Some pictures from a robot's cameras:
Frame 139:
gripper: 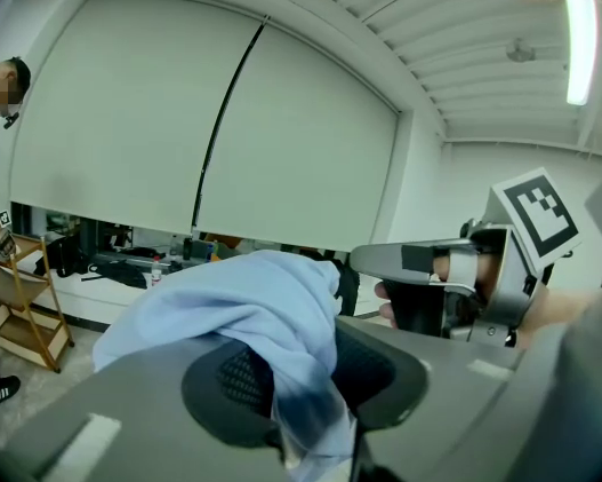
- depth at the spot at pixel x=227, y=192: 108 centimetres
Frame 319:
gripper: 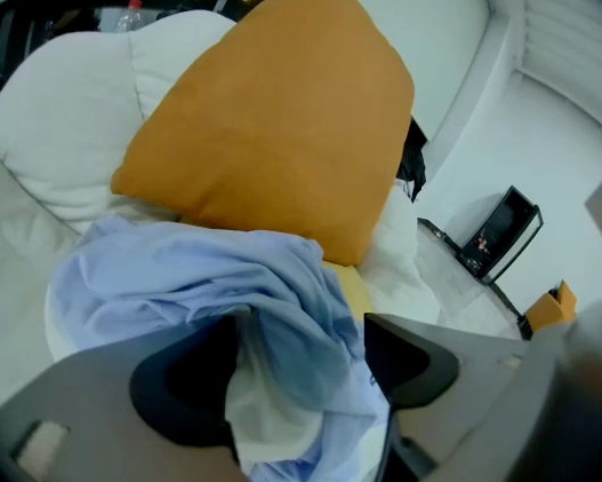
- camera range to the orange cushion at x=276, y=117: 15 centimetres
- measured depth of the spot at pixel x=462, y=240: 178 centimetres
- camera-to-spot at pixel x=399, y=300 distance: 27 centimetres
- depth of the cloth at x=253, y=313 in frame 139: 8 centimetres
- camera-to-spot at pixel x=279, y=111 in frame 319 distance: 15 centimetres
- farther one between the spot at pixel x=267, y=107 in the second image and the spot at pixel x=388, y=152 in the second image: the spot at pixel x=388, y=152 in the second image
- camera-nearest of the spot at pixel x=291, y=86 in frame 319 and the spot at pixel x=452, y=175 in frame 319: the spot at pixel x=291, y=86 in frame 319
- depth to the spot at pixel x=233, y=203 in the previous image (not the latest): 112 centimetres
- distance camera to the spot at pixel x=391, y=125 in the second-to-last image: 159 centimetres
